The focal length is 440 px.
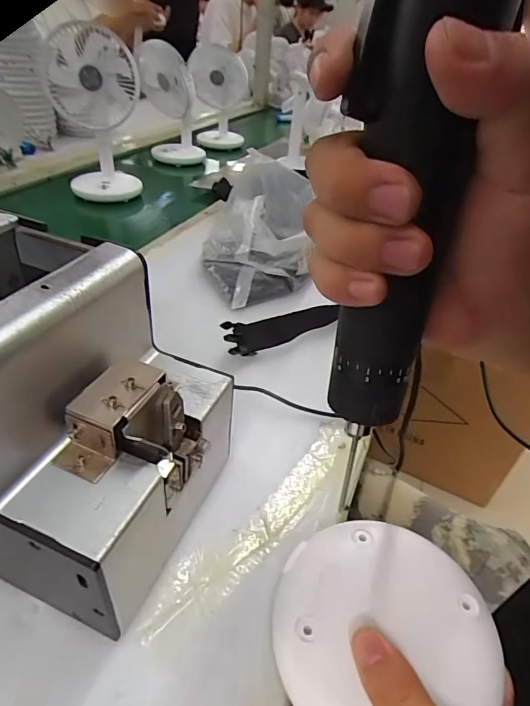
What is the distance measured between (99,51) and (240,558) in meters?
0.718

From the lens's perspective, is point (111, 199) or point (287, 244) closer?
point (287, 244)

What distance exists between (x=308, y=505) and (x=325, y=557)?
1.79 inches

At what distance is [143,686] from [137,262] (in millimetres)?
205

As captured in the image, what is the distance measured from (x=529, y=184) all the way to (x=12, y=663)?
0.959 ft

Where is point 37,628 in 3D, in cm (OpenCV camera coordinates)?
(-11.3, 13.7, 21.6)

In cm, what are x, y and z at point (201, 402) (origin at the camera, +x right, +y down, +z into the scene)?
(-3.5, 2.7, 23.9)

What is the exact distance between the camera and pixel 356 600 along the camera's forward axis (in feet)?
0.711

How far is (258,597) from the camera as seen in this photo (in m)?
0.234

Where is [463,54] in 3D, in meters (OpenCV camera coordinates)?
(0.051, -0.076, 0.111)

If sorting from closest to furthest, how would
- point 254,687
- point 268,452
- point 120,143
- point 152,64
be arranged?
1. point 254,687
2. point 268,452
3. point 152,64
4. point 120,143

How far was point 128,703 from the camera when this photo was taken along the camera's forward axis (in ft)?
0.643

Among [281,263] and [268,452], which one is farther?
[281,263]

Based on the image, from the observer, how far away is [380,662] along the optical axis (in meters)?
0.187

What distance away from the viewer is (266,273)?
1.542ft

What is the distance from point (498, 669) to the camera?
7.94 inches

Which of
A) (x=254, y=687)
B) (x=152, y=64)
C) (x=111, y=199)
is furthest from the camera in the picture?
(x=152, y=64)

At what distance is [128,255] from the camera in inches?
9.04

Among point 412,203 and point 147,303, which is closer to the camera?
point 412,203

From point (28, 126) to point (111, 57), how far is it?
36.0 cm

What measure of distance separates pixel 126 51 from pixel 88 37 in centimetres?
5.4

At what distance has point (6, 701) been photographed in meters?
0.196

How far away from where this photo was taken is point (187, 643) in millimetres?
215
